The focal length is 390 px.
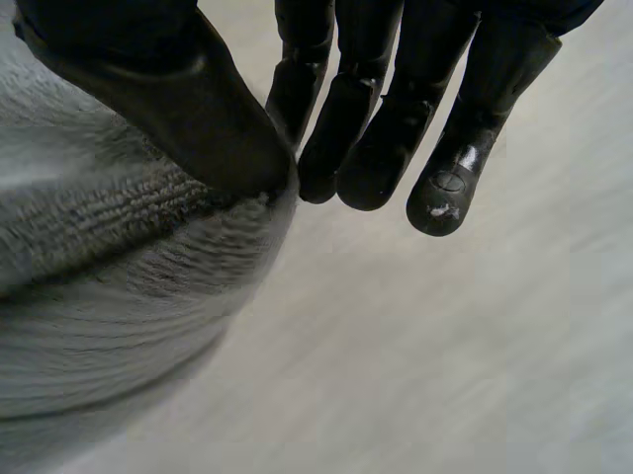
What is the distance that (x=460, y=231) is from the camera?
59.2cm

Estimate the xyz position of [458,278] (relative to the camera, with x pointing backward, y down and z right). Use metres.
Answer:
(-0.574, 0.067, 0.214)

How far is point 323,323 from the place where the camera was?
1.833 feet

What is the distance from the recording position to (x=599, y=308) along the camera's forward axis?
0.561 m

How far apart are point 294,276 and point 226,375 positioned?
0.545 ft

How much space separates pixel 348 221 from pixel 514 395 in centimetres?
33.6

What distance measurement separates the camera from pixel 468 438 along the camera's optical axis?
0.520m

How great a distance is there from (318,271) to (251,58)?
386 millimetres

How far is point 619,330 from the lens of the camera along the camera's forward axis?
0.554 metres

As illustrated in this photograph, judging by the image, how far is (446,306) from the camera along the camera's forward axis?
564 millimetres

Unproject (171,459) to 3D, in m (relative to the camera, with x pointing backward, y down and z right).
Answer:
(-0.513, 0.301, -0.188)

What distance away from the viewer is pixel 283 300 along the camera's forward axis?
0.566 m

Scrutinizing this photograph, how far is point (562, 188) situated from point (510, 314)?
0.220 m

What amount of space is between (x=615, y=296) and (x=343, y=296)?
1.311 ft

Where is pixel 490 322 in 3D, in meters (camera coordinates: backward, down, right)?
(-0.558, 0.128, 0.255)

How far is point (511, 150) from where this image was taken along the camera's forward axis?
0.621 metres

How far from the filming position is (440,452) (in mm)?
515

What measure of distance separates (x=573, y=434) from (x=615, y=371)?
0.109 meters
